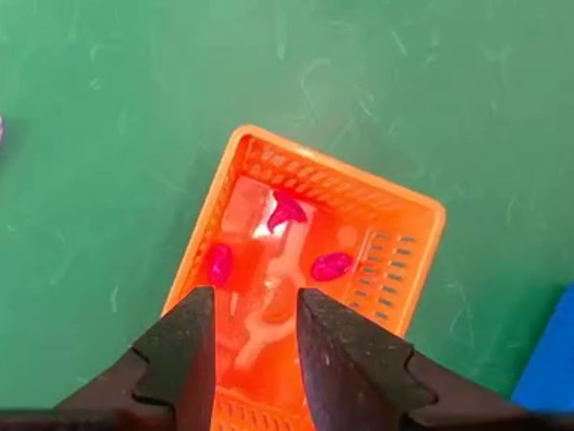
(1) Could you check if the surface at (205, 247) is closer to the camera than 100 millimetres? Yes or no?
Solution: No
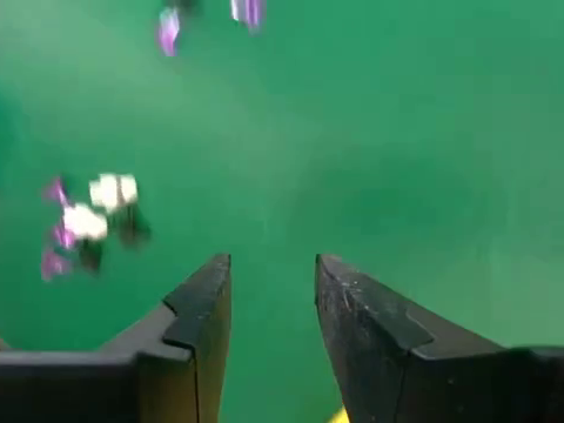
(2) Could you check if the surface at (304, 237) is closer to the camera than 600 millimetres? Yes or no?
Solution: Yes
